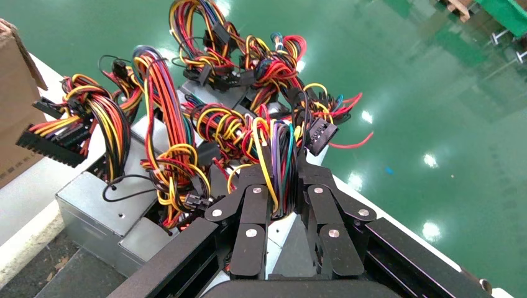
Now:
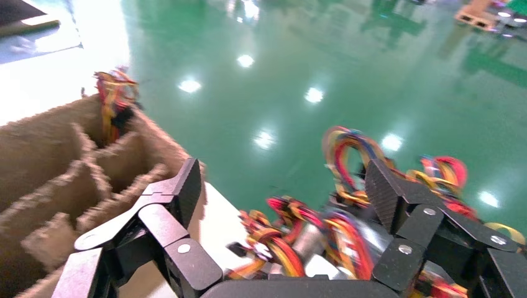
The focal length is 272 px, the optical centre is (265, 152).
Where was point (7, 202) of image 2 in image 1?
out of view
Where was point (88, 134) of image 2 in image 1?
out of view
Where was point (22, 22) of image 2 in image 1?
out of view
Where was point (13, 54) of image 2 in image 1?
out of view
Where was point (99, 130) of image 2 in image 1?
out of view
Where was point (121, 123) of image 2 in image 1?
out of view
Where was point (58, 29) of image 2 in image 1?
out of view
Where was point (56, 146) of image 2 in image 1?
out of view
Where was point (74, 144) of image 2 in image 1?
out of view
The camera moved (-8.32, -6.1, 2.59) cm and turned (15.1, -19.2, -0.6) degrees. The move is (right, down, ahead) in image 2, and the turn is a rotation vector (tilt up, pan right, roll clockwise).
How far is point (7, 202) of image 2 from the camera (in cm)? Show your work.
Match in image 1: out of view, so can't triangulate
Estimated depth ≈ 45.4 cm
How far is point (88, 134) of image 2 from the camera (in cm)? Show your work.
Match in image 1: out of view, so can't triangulate
Estimated depth ≈ 49.5 cm
